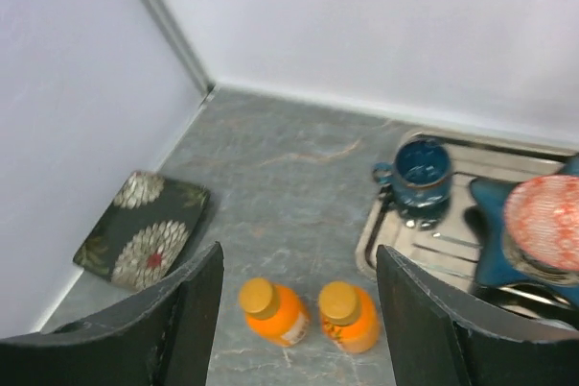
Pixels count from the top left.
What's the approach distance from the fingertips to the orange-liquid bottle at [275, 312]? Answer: That'd be 9.0 cm.
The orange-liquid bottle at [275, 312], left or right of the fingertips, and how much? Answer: My estimate is 2.9 cm left.
